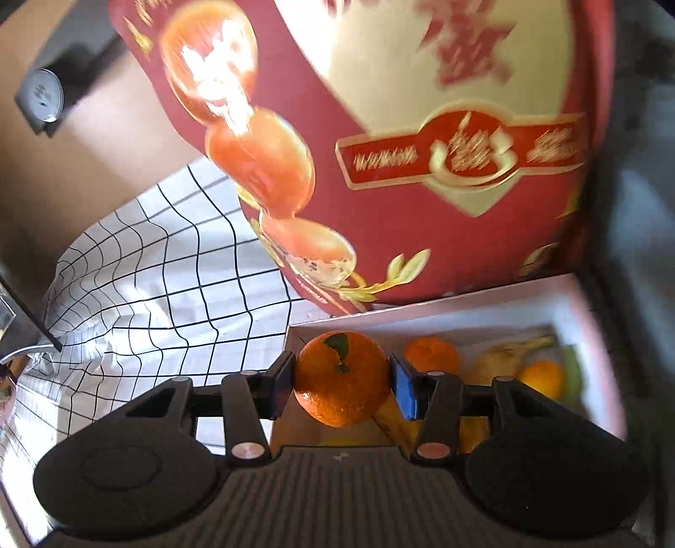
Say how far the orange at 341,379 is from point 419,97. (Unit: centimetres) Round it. Looks like 11 cm.
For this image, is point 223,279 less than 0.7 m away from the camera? yes
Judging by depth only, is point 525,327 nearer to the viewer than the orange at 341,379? no
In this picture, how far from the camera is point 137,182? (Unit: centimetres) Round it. I'd estimate 28 cm.
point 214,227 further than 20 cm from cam yes
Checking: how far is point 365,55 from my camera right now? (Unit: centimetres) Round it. About 10 cm from the camera.
